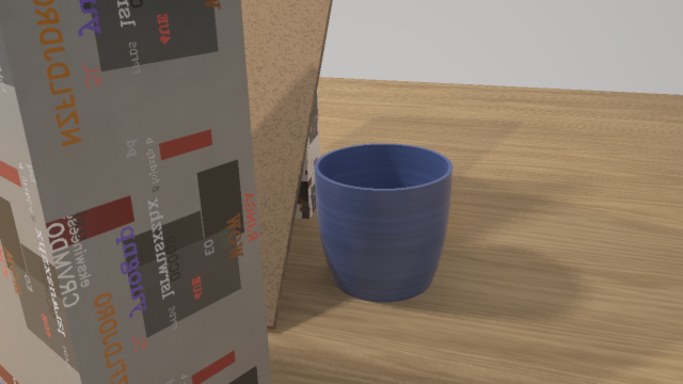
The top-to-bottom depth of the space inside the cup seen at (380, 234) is 6.5 cm.
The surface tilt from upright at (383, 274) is 10°.
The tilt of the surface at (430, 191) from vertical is 0°.
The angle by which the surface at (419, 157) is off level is 90°.
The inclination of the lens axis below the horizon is 22°.
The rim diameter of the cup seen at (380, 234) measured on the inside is 7.1 cm.
